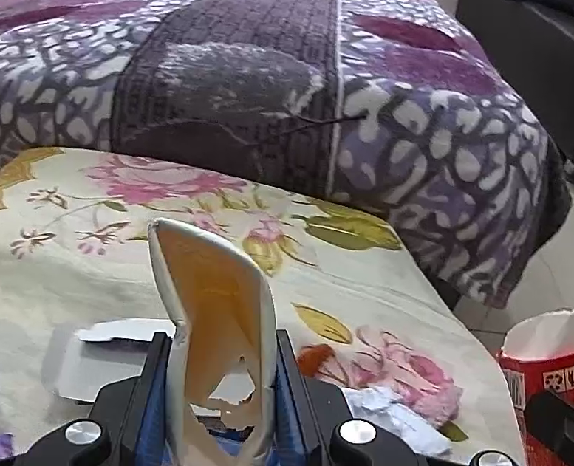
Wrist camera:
When the spot at [4, 12] and the spot at [427, 303] are compared by camera distance, the farther is the spot at [4, 12].
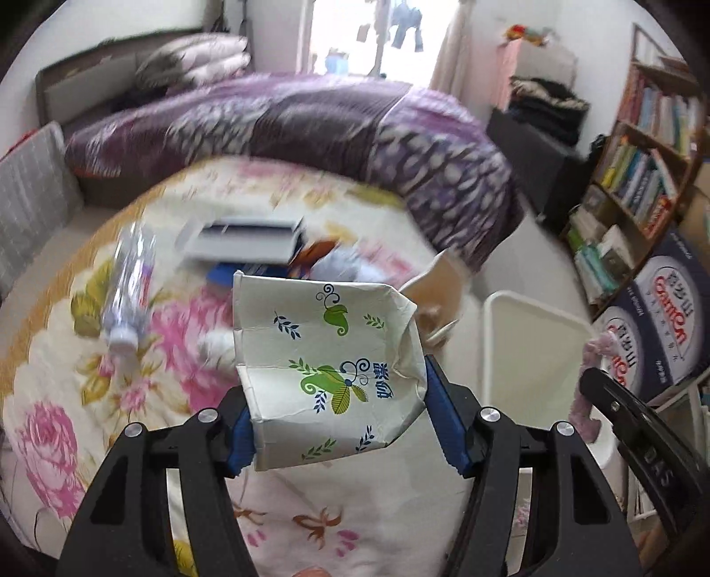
When the spot at [572, 324] and the spot at [360, 360] are compared by camera distance, the farther is the spot at [572, 324].
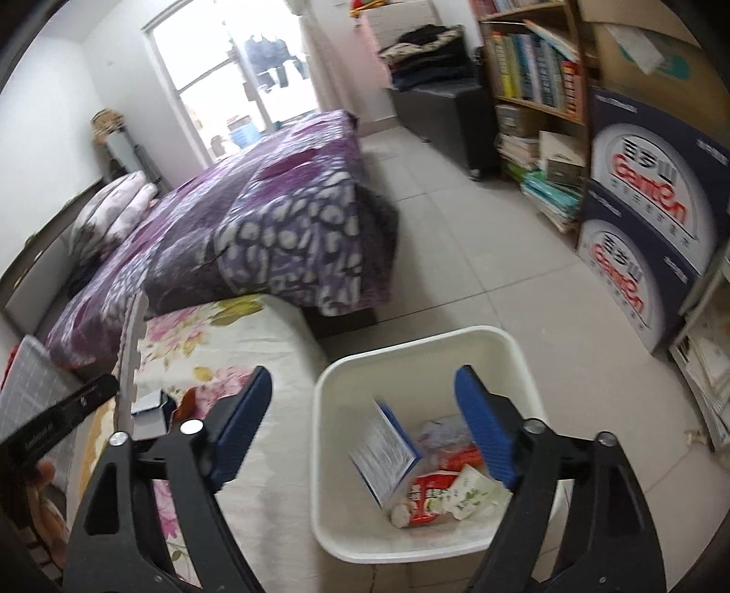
When the spot at [470, 390] and the spot at [537, 128] are compared by camera distance, the farther is the spot at [537, 128].
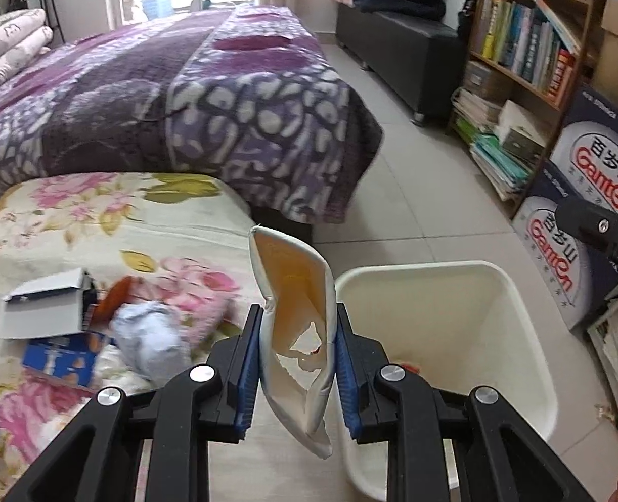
When the spot at [356, 129] and the spot at [399, 29] are compared by camera distance, the farther is the spot at [399, 29].
